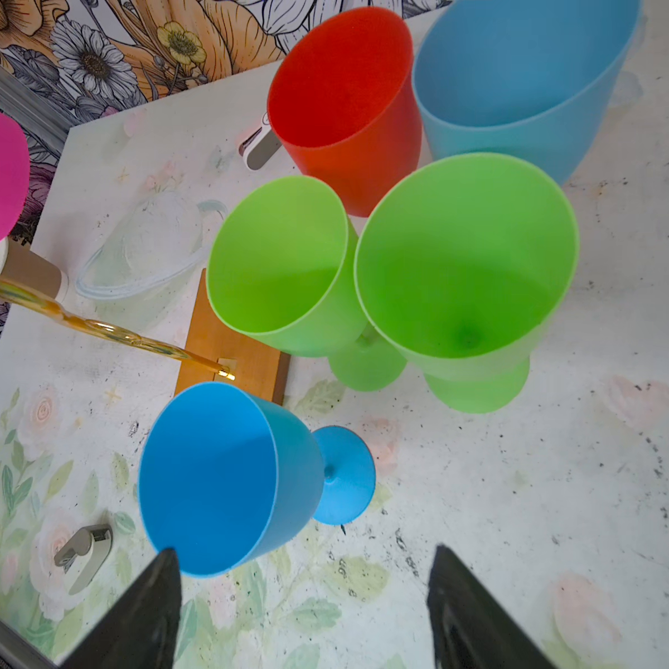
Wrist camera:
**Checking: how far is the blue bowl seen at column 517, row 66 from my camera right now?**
201 mm.

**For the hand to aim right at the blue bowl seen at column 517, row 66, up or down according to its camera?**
Up.

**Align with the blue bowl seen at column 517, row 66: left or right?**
Right.

